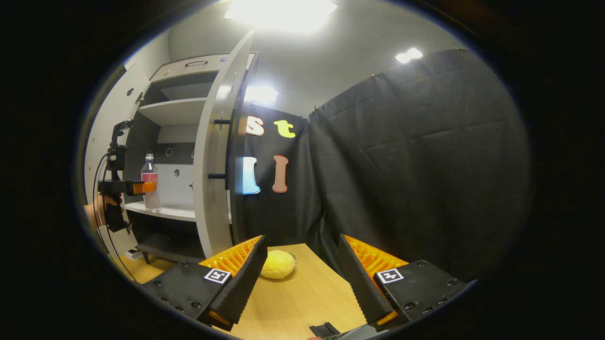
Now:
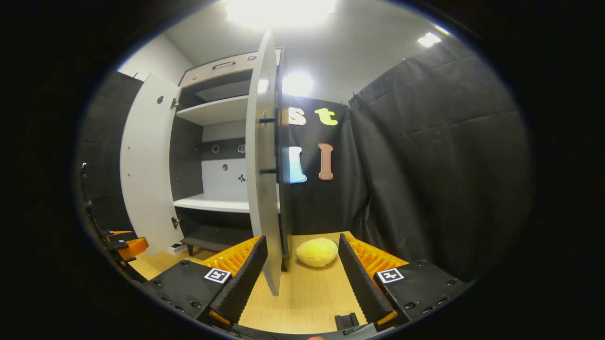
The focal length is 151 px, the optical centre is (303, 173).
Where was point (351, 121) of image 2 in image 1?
[309, 134]
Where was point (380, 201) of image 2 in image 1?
[335, 214]
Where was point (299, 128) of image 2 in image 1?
[256, 138]
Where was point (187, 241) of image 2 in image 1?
[142, 248]
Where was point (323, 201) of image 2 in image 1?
[276, 214]
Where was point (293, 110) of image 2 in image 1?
[252, 119]
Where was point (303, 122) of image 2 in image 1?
[261, 132]
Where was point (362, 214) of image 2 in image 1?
[317, 226]
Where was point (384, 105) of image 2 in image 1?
[343, 120]
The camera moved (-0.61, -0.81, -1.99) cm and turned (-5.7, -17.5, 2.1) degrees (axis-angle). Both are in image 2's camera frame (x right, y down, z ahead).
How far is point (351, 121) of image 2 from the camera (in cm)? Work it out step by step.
Same point in image 1: (309, 134)
Lens distortion: too large to triangulate
Depth by eye ≈ 129.9 cm
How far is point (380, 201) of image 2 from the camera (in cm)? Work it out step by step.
Same point in image 1: (335, 214)
Lens distortion: too large to triangulate
Depth by eye ≈ 97.7 cm
